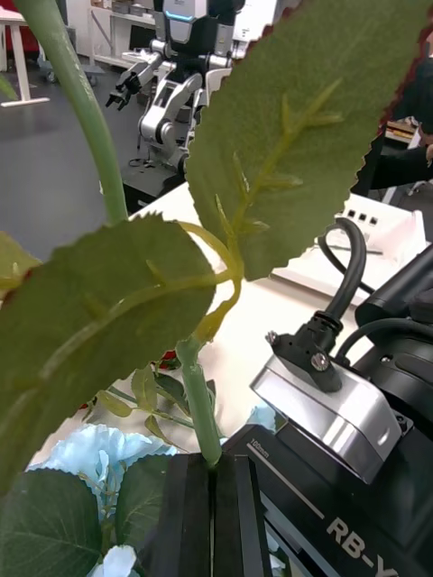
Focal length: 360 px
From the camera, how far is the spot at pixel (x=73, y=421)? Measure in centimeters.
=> That's 39.3 centimetres.
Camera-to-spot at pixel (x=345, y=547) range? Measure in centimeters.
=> Roughly 13.1 centimetres from the viewpoint.
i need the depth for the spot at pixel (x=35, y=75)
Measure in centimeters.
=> Roughly 453.7 centimetres.
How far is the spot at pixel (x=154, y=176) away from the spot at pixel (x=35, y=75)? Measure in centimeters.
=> About 349.9 centimetres, straight-line.
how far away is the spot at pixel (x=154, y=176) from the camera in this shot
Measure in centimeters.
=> It's roughly 240.4 centimetres from the lens.
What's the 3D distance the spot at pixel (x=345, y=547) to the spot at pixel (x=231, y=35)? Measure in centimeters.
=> The distance is about 220.1 centimetres.
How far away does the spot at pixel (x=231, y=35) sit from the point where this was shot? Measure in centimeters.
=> 181.7 centimetres.
